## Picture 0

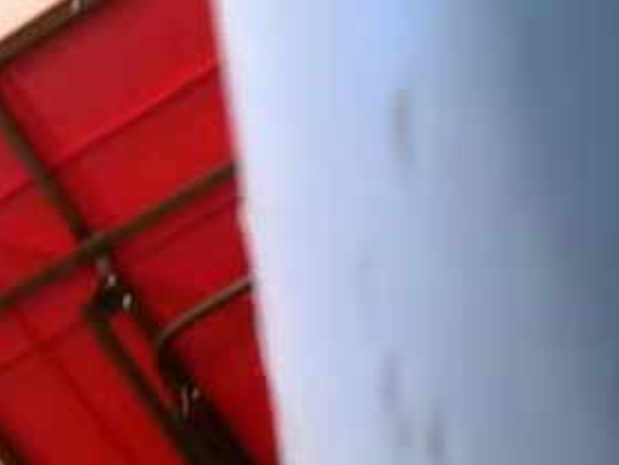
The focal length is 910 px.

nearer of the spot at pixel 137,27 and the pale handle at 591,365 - the pale handle at 591,365
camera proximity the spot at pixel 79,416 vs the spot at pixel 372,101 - the spot at pixel 372,101
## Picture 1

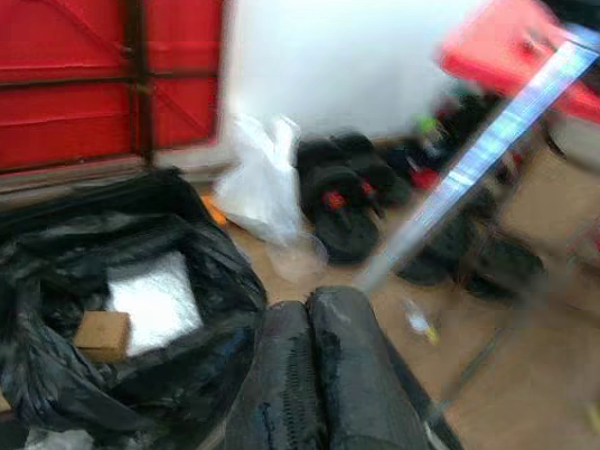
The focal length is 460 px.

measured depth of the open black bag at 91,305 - 850 millimetres
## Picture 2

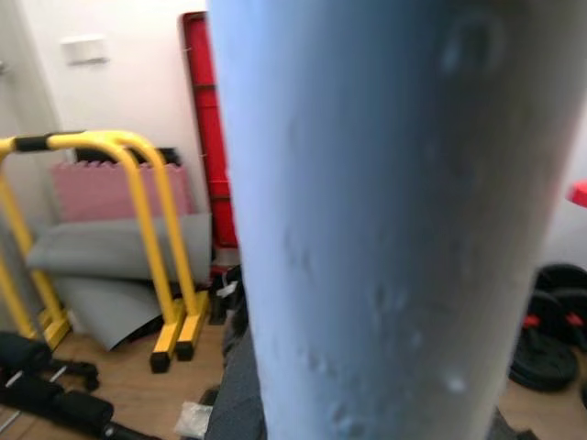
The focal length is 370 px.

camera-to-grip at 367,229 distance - 49 millimetres
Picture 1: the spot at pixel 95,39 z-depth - 910 millimetres
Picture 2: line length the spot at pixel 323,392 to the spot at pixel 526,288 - 40 millimetres
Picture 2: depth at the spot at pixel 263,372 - 72 millimetres
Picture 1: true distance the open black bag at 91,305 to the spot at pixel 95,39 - 531 millimetres
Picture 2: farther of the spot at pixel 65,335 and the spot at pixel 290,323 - the spot at pixel 65,335
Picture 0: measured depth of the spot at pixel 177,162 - 925 millimetres
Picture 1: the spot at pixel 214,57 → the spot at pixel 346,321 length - 1098 millimetres
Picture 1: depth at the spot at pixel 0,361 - 653 millimetres
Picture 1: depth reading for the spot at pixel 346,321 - 79 millimetres
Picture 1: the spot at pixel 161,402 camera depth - 765 millimetres
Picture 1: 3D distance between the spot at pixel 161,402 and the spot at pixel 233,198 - 568 millimetres
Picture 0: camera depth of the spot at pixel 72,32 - 918 millimetres
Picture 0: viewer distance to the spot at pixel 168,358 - 947 millimetres
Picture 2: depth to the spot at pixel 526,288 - 65 millimetres
